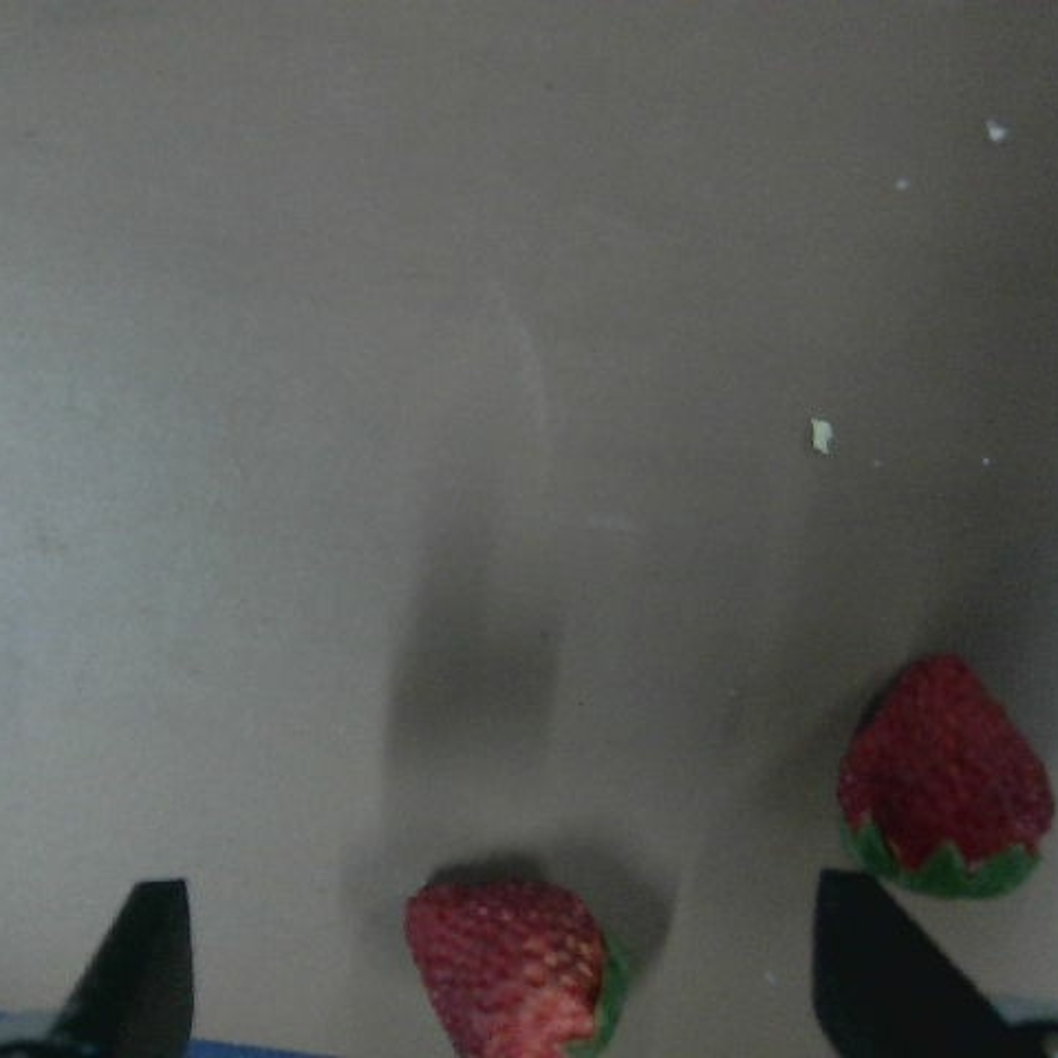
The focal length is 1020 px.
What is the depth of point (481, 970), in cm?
16.8
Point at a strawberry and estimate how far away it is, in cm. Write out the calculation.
Pixel: (942, 783)
Endpoints: (862, 862), (1016, 730)
Span in the image = √((1016 - 862)² + (862 - 730)²) = 203 px
Physical span ≈ 3.3 cm
Depth = focal length × physical span / span in the image = 1020 × 3.3 / 203 = 16.6 cm
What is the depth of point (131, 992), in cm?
11.5
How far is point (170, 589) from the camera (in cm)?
18.0
